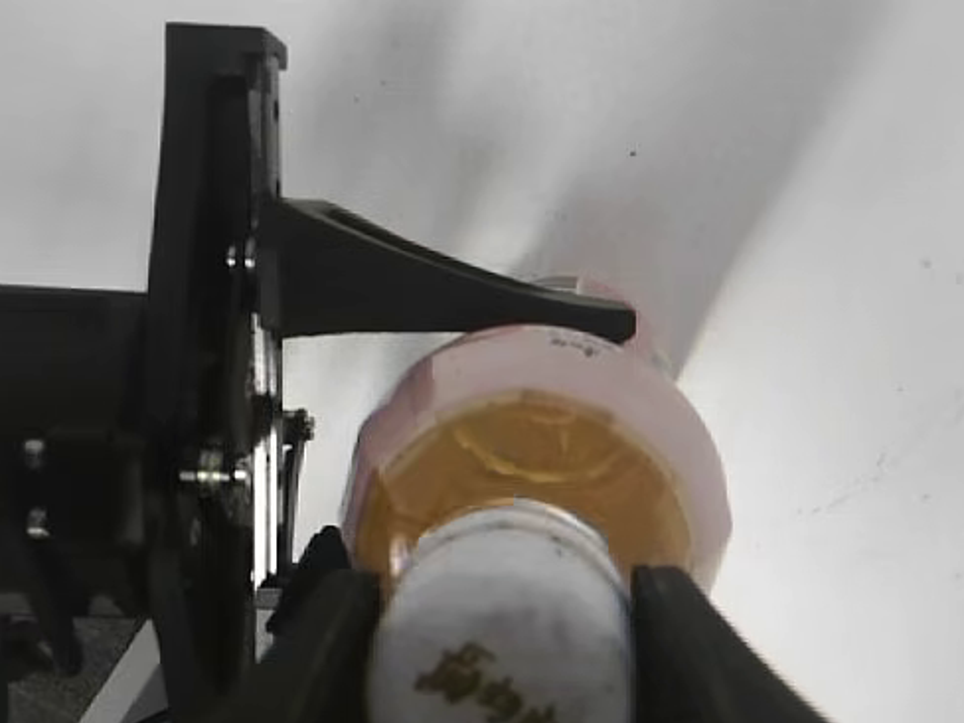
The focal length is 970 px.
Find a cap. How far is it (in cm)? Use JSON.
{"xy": [498, 688], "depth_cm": 10.2}
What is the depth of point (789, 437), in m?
0.31
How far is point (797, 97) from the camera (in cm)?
28.4
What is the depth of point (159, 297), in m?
0.17
